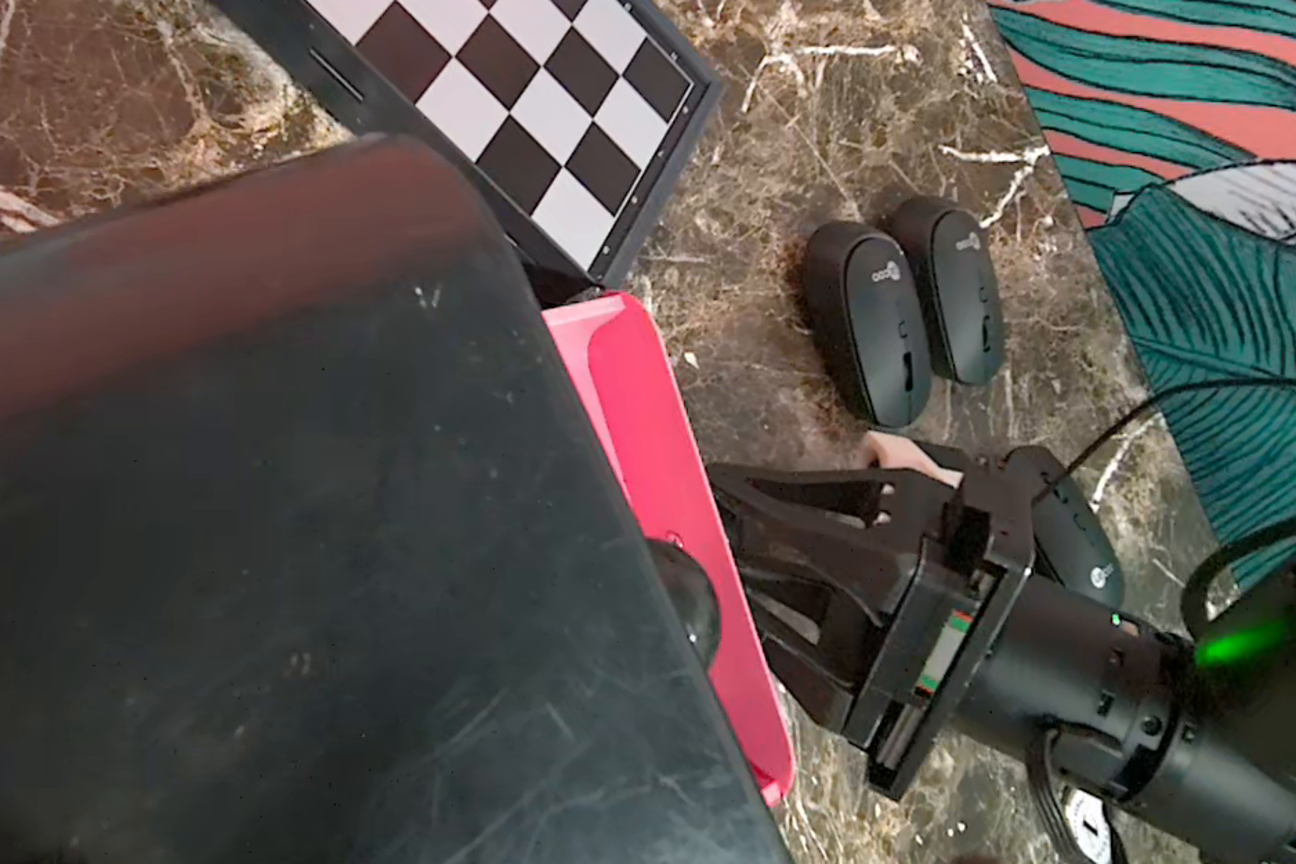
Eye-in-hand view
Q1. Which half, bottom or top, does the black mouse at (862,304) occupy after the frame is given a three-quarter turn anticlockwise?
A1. bottom

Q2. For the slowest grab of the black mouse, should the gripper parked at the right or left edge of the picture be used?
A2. left

